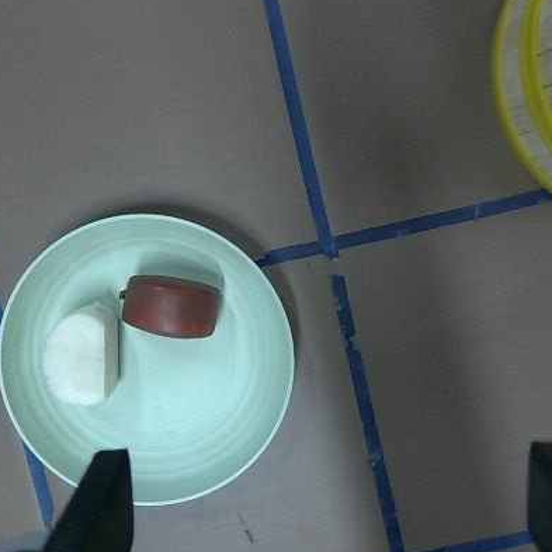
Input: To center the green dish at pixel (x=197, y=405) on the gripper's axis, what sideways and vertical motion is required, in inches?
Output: Left 2.8 in, down 4.0 in
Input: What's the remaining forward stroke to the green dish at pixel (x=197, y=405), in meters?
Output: 0.295 m
